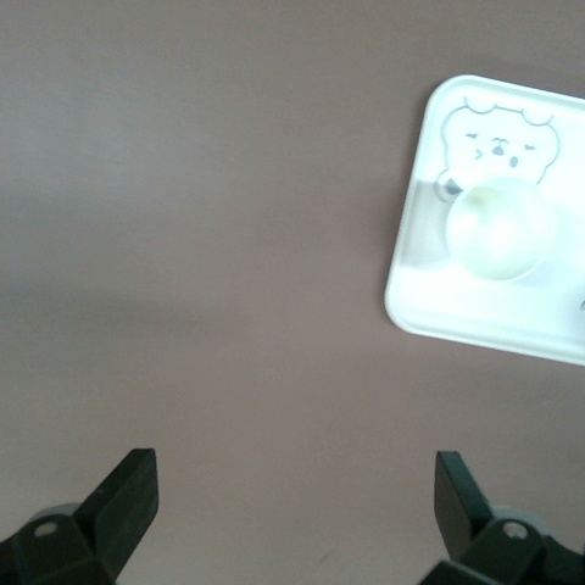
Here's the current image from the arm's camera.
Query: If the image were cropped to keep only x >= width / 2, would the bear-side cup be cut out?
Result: no
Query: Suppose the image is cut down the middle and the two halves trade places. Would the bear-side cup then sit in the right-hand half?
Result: no
